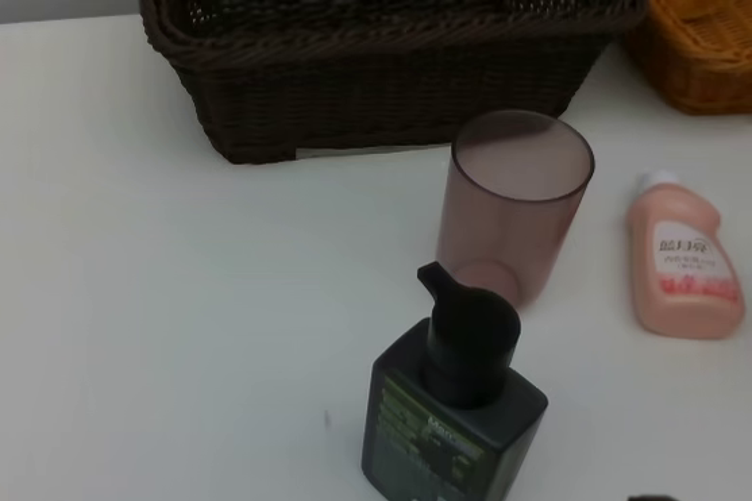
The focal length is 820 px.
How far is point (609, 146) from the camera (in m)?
0.594
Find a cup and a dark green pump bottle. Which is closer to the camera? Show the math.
Cup: pixel (523, 168), depth ≈ 43.7 cm
Dark green pump bottle: pixel (452, 415), depth ≈ 31.6 cm
Compare the depths: 31.6 < 43.7
Closer to the camera: dark green pump bottle
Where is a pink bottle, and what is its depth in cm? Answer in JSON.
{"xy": [685, 277], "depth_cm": 46.3}
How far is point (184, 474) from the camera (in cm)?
42.3
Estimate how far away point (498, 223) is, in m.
0.421
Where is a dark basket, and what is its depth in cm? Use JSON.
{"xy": [282, 77], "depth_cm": 49.6}
